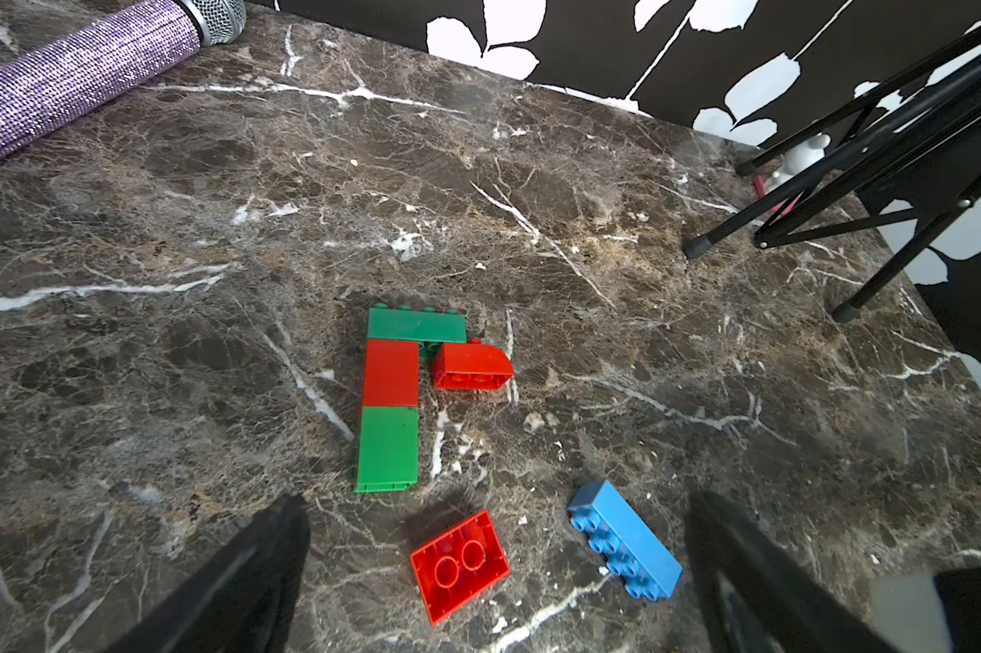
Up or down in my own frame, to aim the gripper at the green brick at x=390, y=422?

Down

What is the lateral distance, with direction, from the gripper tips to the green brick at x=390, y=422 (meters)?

Left 0.056 m

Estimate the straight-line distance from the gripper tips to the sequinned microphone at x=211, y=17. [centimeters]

About 41.0 cm

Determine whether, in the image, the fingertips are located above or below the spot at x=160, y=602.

Above

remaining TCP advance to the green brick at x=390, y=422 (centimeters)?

About 11.3 cm

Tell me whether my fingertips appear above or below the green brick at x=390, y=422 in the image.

Below

